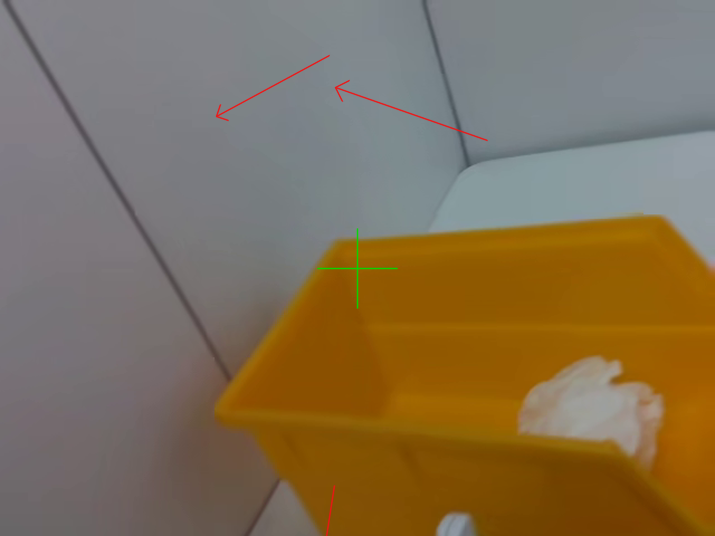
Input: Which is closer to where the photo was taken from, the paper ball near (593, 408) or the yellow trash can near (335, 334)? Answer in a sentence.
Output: Of the yellow trash can near (335, 334) and the paper ball near (593, 408), the one nearer the lens is the paper ball.
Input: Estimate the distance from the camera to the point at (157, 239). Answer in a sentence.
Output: From the lens, the point at (157, 239) is about 0.351 m away.
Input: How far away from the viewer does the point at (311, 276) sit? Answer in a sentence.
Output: Along the camera's viewing axis, the point at (311, 276) is 0.388 m out.
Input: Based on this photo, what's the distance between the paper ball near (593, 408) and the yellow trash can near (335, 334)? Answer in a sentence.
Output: The vector from the paper ball near (593, 408) to the yellow trash can near (335, 334) has a length of 0.145 m.
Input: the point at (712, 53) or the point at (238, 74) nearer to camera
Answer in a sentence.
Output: Of the point at (238, 74) and the point at (712, 53), the one nearer the lens is the point at (238, 74).
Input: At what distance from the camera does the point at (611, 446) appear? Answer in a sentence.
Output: Looking through the camera, the point at (611, 446) is about 0.231 m away.
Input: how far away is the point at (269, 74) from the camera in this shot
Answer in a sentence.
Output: In this image, the depth of the point at (269, 74) is roughly 0.433 m.
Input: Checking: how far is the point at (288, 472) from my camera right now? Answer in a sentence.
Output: The point at (288, 472) is at a depth of 0.335 m.
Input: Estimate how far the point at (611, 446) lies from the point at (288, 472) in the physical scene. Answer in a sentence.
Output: A string stretched from the point at (288, 472) to the point at (611, 446) would measure 0.162 m.
